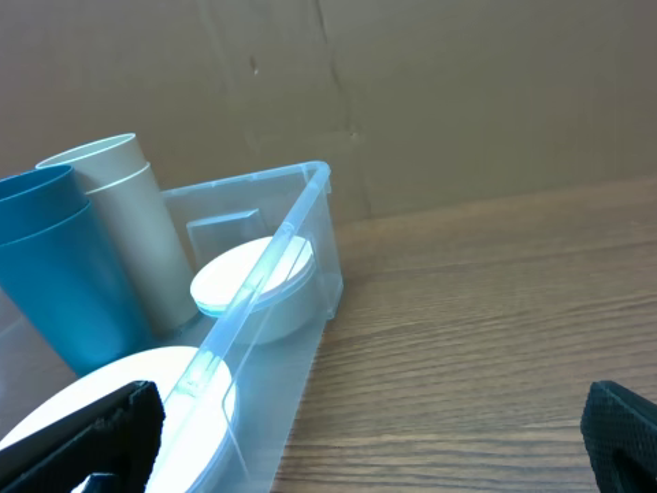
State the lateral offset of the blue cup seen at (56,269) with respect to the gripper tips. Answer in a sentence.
I need to move sideways to line up with the blue cup seen at (56,269), and the move is 24.9 cm left.

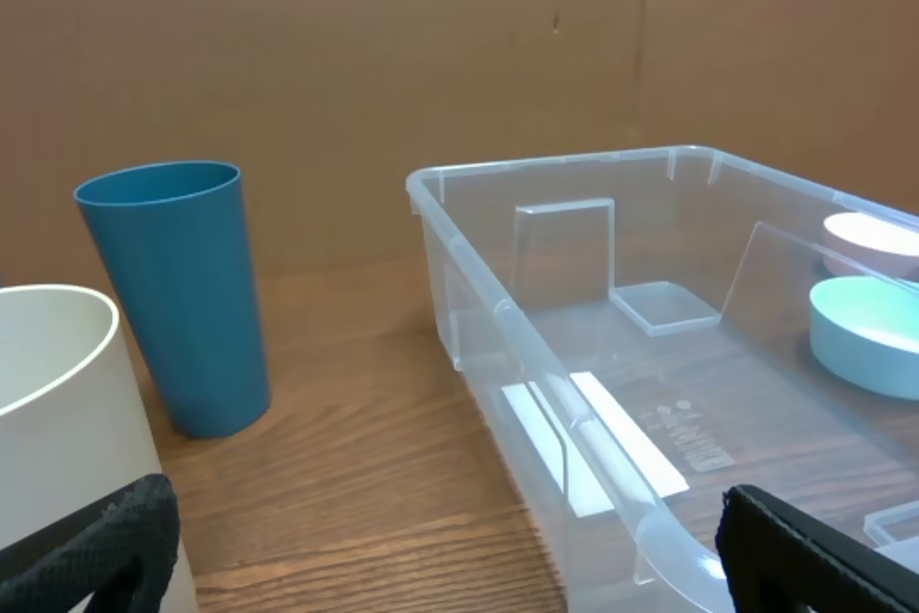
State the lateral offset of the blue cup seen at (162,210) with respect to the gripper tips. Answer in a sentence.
I need to move sideways to line up with the blue cup seen at (162,210), and the move is 15.4 cm left.

